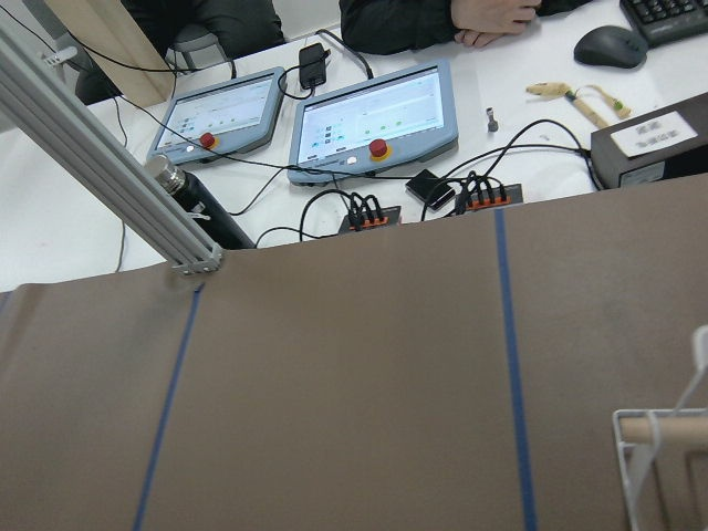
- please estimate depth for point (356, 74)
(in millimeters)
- From the viewpoint of this photo, point (356, 74) is 1024 mm away.
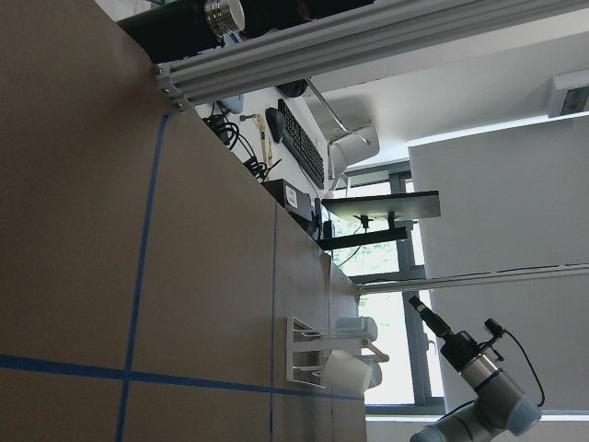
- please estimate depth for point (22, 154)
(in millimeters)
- From the viewpoint of this photo, point (22, 154) is 386 mm away.
